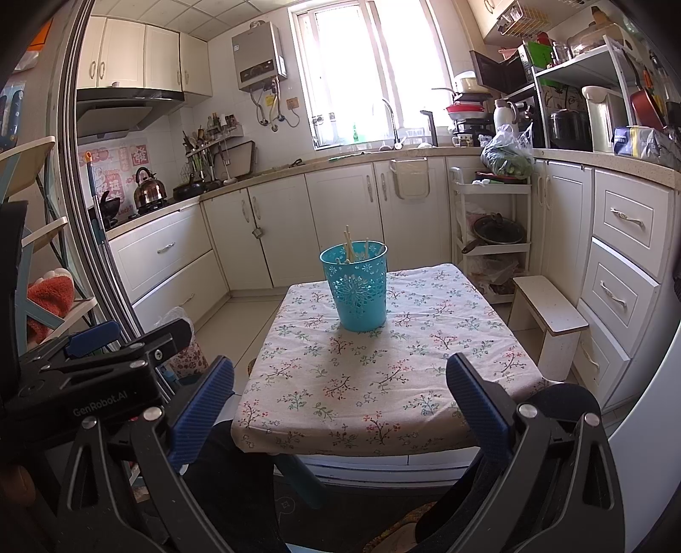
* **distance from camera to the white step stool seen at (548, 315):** 0.66 metres
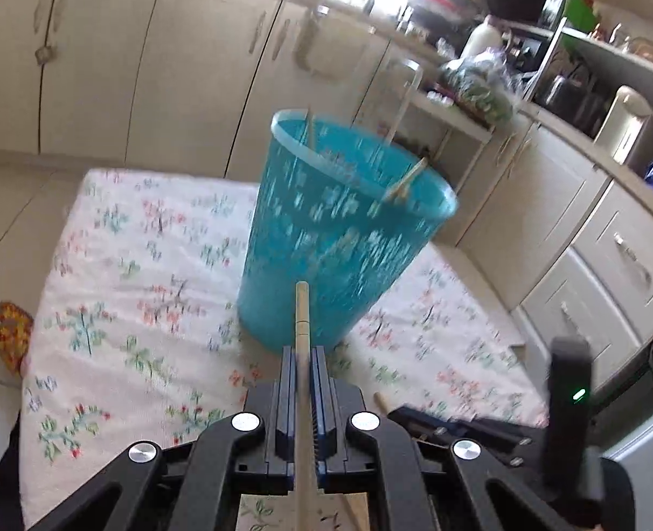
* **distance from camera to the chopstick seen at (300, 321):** 0.14 metres
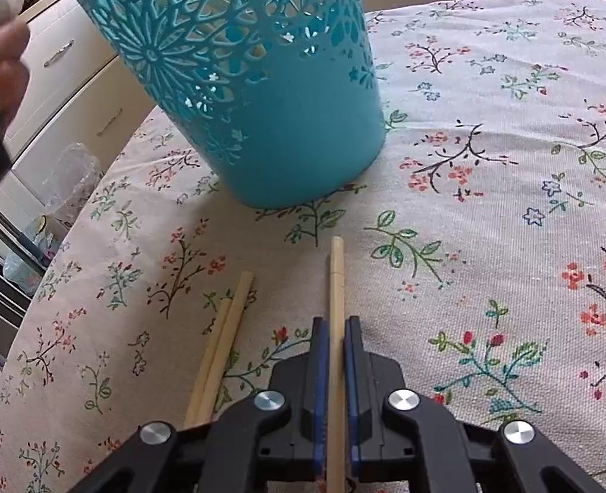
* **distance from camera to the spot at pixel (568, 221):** 0.12 metres
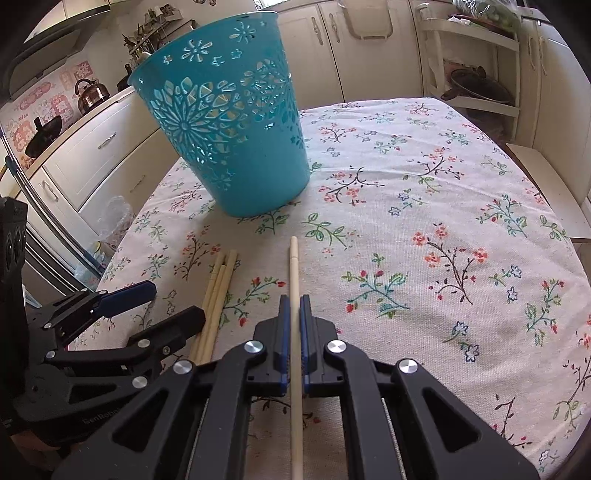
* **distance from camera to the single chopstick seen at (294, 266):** 0.14 metres
